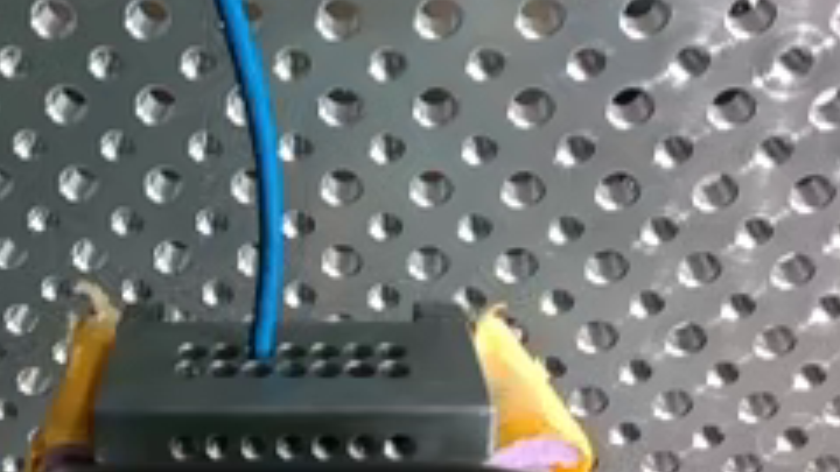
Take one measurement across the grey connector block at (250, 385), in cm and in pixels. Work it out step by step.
Physical size ≈ 4.3 cm
Edge pixels: (102, 387), (483, 383)
Size in pixels = sqrt((483 - 102)^2 + (387 - 383)^2) = 381 px
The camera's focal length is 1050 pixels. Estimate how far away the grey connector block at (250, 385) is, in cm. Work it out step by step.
Distance = focal length * physical size / size in pixels = 1050 * 4.3 / 381 = 11.9 cm
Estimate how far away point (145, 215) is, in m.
0.245
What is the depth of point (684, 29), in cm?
21.1
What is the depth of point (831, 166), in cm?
22.4
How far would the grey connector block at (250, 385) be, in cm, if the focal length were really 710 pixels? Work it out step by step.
Distance = focal length * physical size / size in pixels = 710 * 4.3 / 381 = 8.0 cm
